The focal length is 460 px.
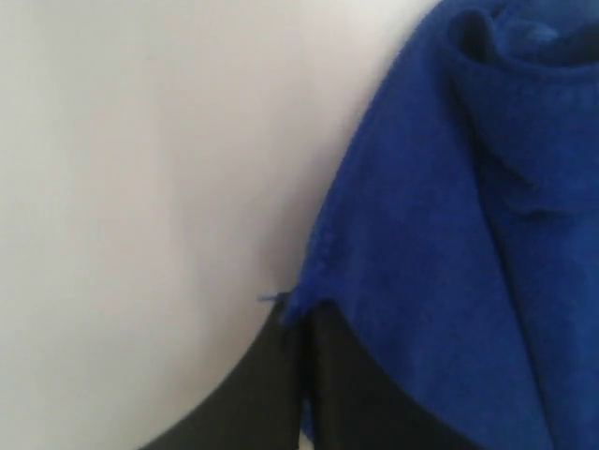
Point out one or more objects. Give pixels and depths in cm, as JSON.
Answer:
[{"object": "blue towel", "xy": [440, 244], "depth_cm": 16.1}]

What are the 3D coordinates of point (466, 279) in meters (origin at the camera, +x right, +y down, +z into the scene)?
(0.060, 0.027, 0.164)

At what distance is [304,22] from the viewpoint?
0.532 ft

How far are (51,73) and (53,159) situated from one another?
2.3cm

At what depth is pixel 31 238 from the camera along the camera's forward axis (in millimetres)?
119

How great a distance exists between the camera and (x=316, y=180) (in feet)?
0.523

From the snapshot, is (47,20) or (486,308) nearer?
(47,20)

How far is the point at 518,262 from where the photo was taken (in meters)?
0.166

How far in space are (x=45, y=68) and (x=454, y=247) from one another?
13.8cm

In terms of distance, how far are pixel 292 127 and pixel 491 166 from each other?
2.83 inches

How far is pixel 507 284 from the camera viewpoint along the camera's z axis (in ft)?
0.558

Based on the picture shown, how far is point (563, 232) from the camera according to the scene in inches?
6.30

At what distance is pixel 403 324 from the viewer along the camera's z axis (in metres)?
0.154

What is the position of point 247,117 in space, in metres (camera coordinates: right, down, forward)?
(-0.016, -0.028, 0.150)

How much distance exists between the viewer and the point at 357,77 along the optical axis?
17.2 centimetres

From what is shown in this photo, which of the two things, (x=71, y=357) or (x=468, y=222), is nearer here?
(x=71, y=357)
